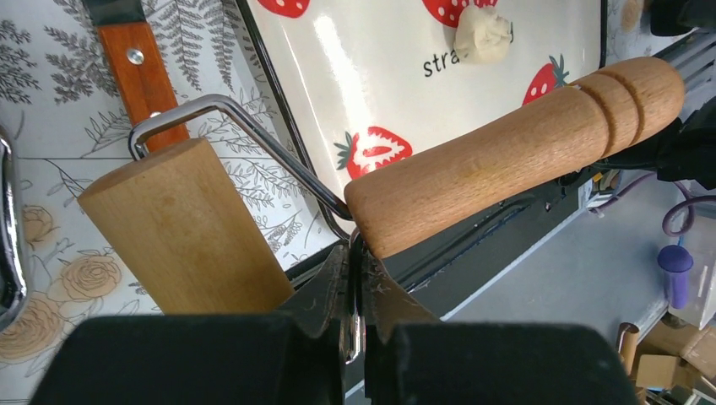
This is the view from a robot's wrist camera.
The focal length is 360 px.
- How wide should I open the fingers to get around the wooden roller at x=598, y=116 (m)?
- 0.025 m
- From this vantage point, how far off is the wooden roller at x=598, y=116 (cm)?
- 11.2 cm
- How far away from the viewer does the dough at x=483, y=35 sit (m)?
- 0.266 m
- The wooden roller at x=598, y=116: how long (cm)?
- 11.4 cm
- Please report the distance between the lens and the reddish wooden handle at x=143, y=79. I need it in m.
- 0.176 m
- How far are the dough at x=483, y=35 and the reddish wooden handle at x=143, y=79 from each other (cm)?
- 22.6 cm
